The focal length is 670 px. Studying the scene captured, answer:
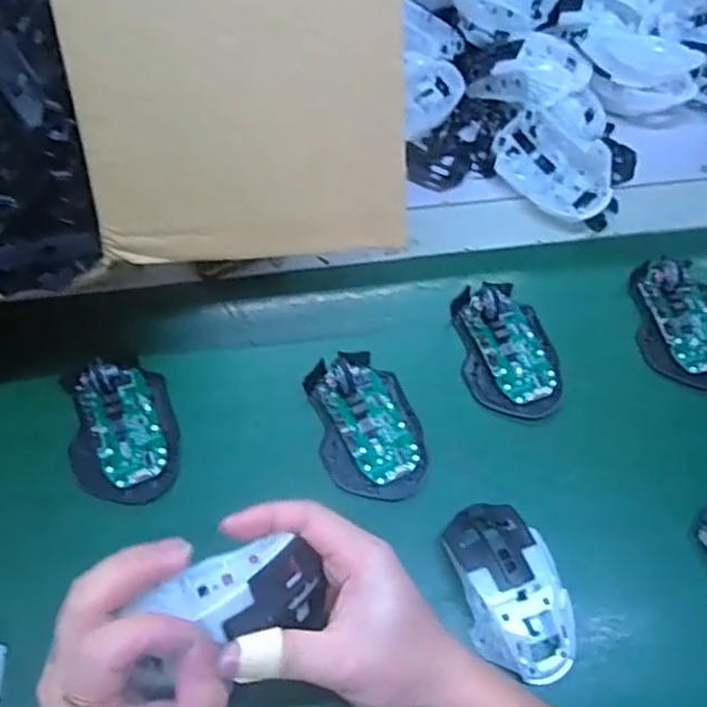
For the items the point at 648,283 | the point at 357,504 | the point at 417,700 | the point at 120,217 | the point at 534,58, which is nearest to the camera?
the point at 417,700

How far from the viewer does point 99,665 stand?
27.9 centimetres

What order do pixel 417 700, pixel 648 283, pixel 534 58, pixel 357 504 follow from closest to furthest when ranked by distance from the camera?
pixel 417 700
pixel 357 504
pixel 648 283
pixel 534 58

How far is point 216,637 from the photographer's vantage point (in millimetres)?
314

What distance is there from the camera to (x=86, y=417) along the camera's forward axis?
0.488 metres

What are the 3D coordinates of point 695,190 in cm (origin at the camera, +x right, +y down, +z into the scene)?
(30.6, -14.4, 61.4)

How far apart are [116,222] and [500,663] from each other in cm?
35.1

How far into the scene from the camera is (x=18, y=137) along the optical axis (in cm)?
37.4

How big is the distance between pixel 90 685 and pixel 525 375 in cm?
36.2

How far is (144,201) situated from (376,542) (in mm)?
229

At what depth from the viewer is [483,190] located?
61.1cm

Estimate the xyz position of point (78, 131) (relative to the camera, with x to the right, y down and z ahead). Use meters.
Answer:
(-0.149, -0.119, 0.382)

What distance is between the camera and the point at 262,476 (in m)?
0.485

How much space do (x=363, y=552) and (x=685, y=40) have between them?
59.7 centimetres

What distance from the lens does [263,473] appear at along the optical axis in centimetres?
48.6

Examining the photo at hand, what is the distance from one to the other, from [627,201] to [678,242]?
59 millimetres

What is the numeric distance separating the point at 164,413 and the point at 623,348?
36.3cm

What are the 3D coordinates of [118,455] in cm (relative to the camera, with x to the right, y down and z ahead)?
(-16.6, 7.3, 47.4)

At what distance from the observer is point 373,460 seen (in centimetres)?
47.7

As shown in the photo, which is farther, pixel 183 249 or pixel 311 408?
pixel 311 408

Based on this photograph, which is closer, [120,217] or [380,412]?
[120,217]

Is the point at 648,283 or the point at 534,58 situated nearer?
the point at 648,283

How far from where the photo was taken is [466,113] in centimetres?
65.0
